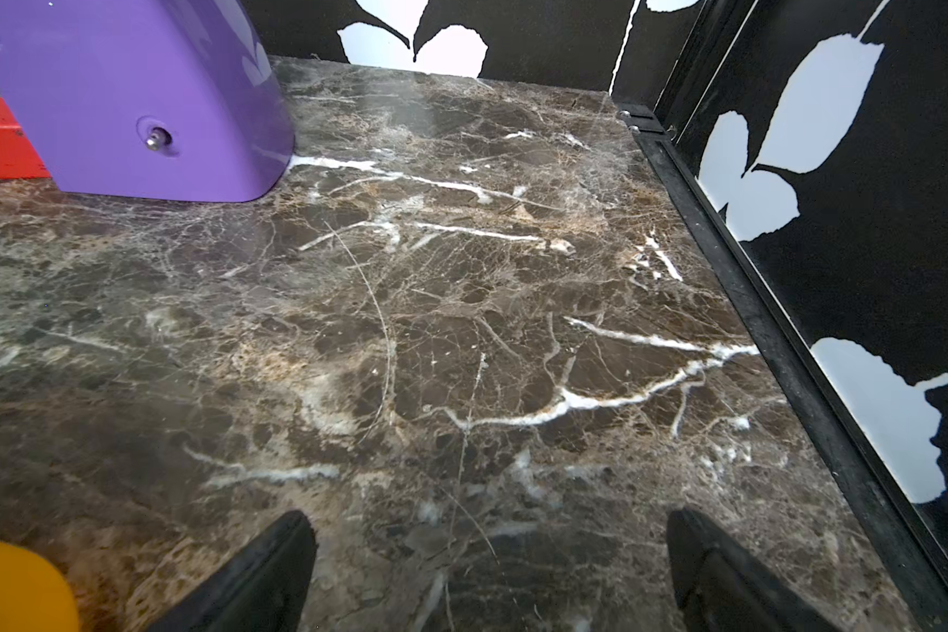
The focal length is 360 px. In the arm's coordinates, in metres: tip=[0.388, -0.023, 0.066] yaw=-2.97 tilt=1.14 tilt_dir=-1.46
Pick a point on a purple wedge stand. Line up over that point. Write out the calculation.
Purple wedge stand: at (131, 74)
Where the gripper would land: (469, 556)
Gap right in the picture ≈ -0.171 m
Gap up in the picture ≈ 0.165 m
Picture right, in the arm's axes = (cos(yaw), sin(yaw)) = (cos(-2.97), sin(-2.97)) = (-0.985, -0.171)
Picture up, in the arm's axes = (-sin(yaw), cos(yaw)) = (0.171, -0.985)
Move = gap right · picture right + gap up · picture up = -0.171 · (-0.985, -0.171) + 0.165 · (0.171, -0.985) = (0.197, -0.133) m
Goal = tip + move = (0.388, -0.023) + (0.197, -0.133) = (0.585, -0.156) m
Length of the move = √(0.197² + (-0.133)²) = 0.238 m
Lined up before the move (within 0.02 m)? 0.238 ≥ 0.02, so no
